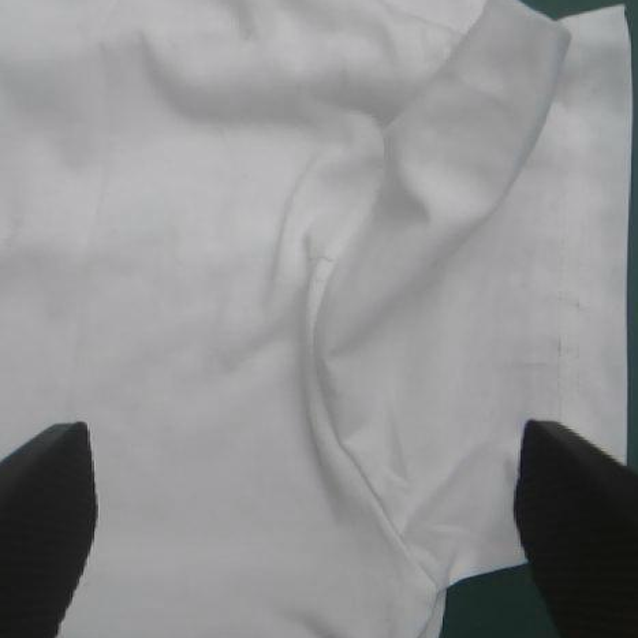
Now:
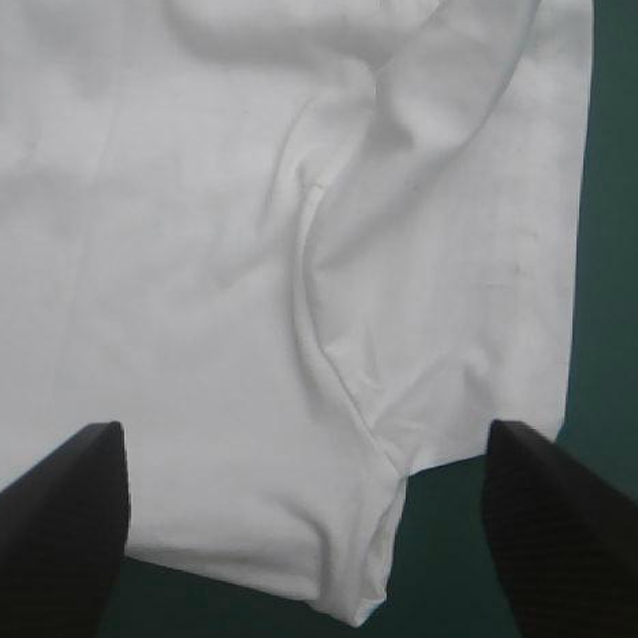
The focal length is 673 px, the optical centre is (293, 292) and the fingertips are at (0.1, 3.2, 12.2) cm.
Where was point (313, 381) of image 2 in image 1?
[333, 479]
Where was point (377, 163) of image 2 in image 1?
[390, 234]
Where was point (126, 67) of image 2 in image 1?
[112, 132]
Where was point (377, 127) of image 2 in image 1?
[388, 193]
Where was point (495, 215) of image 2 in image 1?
[529, 282]
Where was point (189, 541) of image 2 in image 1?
out of view
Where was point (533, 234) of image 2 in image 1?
[575, 303]
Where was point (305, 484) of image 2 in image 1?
[329, 598]
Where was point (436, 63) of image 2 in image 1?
[449, 123]
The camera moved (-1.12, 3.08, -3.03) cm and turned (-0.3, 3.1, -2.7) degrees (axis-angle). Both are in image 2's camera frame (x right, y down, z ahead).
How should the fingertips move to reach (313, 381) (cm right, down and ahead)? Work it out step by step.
Same point in image 1: (333, 479)
Lens distortion: small
Corrected for the turn = (333, 479) rotated by (0.3, -3.1, 2.7) degrees = (288, 476)
Parallax in y = 476 - 381 = 95 px
Pixels from centre = 476 - 292 = 184 px
Depth = (focal length × move down - pixels from centre × move ahead) / parallax = (673 × 3.08 - 184 × (-3.03)) / 95 = (2072.84 - (-557.52)) / 95 = 2630.36 / 95 = 27.7 cm
Right of the camera = (x - centre x) × depth / focal length = (313 - 293) × 27.7 / 673 = 0.8 cm
Down from the camera = (y - centre y) × depth / focal length = (381 - 292) × 27.7 / 673 = 3.7 cm
Offset = (right, down, depth) - fingertips = (0.8, 3.7, 27.7) - (0.1, 3.2, 12.2) = (0.7, 0.5, 15.5) cm
Between the fingers? no
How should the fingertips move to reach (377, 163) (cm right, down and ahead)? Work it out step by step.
Same point in image 1: (390, 234)
Lens distortion: small
Corrected for the turn = (390, 234) rotated by (0.3, -3.1, 2.7) degrees = (356, 235)
Parallax in y = 235 - 163 = 72 px
Pixels from centre = 235 - 292 = -57 px
Depth = (focal length × move down - pixels from centre × move ahead) / parallax = (673 × 3.08 - (-57) × (-3.03)) / 72 = (2072.84 - 172.71) / 72 = 1900.13 / 72 = 26.4 cm
Right of the camera = (x - centre x) × depth / focal length = (377 - 293) × 26.4 / 673 = 3.3 cm
Down from the camera = (y - centre y) × depth / focal length = (163 - 292) × 26.4 / 673 = -5.1 cm
Offset = (right, down, depth) - fingertips = (3.3, -5.1, 26.4) - (0.1, 3.2, 12.2) = (3.2, -8.3, 14.2) cm
Between the fingers? no
